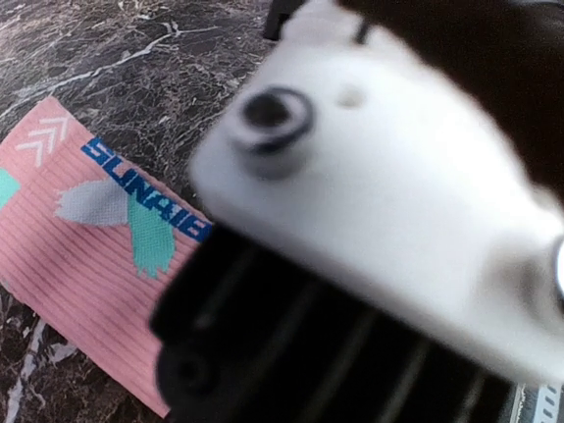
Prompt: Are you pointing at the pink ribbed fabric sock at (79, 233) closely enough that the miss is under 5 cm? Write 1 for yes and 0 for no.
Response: 0

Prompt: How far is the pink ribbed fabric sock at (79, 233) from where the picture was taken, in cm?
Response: 15.8 cm

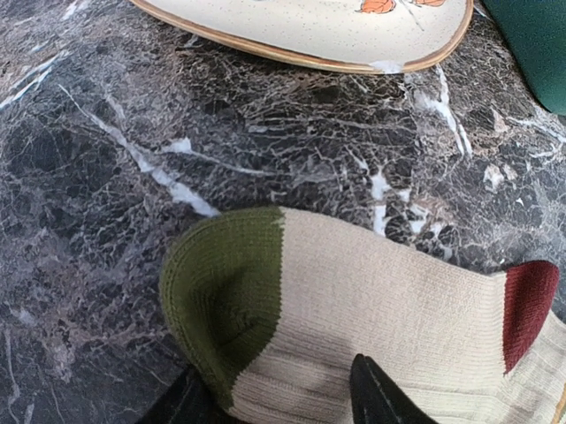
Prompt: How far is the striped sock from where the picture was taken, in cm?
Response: 10.2 cm

